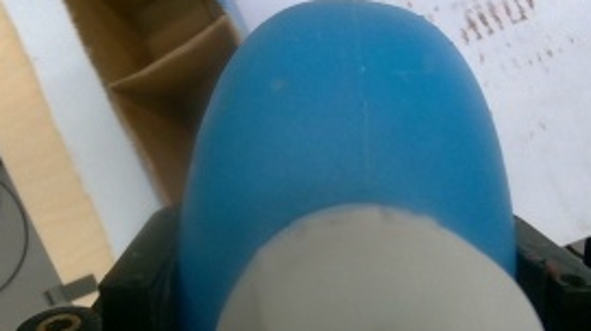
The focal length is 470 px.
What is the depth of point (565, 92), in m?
0.455
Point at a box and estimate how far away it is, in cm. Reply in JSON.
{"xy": [155, 33], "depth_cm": 47.2}
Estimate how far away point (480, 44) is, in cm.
45.4
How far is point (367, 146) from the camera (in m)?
0.067
